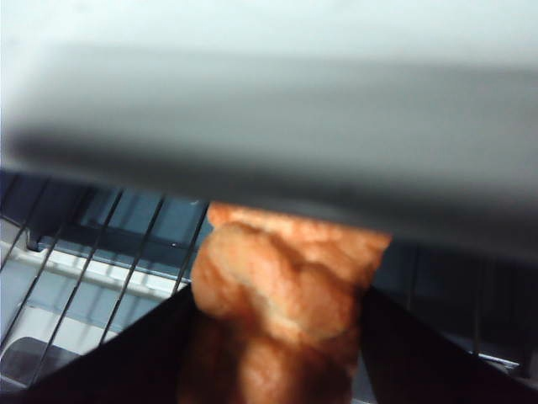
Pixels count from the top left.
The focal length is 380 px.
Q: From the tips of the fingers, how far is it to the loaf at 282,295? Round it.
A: Around 3 centimeters.
